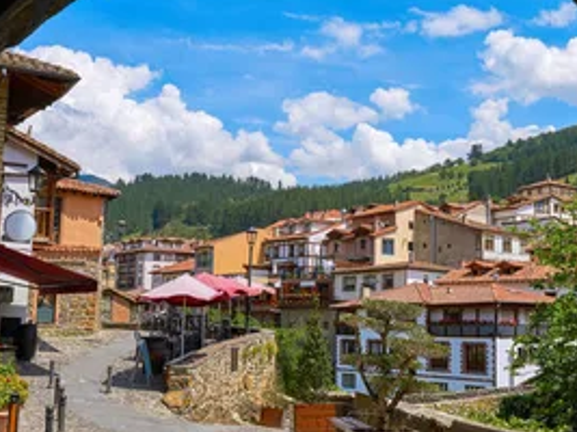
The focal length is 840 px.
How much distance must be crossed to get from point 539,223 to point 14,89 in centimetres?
925

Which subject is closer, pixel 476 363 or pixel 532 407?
pixel 532 407

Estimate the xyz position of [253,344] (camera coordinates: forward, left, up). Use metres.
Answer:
(21.41, 0.85, -3.23)

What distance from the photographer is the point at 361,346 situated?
36.8 meters

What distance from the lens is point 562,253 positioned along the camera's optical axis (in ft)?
40.9

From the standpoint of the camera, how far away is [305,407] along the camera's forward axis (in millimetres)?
13800

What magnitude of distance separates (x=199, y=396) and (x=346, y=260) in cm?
3787

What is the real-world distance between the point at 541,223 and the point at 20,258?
945 centimetres

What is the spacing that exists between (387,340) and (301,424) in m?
3.57

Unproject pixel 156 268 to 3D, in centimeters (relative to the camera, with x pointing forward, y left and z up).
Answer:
(7799, 1188, -479)

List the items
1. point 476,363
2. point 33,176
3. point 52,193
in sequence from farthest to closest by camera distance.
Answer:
point 476,363 → point 52,193 → point 33,176

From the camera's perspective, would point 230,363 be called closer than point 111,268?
Yes

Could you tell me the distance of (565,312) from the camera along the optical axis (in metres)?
11.4

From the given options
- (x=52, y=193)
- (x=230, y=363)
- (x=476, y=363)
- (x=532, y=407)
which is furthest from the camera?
(x=476, y=363)

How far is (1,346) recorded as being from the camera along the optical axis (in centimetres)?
1841

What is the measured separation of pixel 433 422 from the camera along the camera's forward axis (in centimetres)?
1007

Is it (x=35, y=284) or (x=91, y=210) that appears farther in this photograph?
(x=91, y=210)

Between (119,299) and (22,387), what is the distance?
4001 centimetres

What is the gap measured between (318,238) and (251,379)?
41.5 metres

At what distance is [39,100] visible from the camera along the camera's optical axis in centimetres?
1503

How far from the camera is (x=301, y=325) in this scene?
140ft

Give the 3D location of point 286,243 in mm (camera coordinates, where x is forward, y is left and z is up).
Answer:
(63675, 106, -2024)

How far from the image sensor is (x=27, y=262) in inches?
631
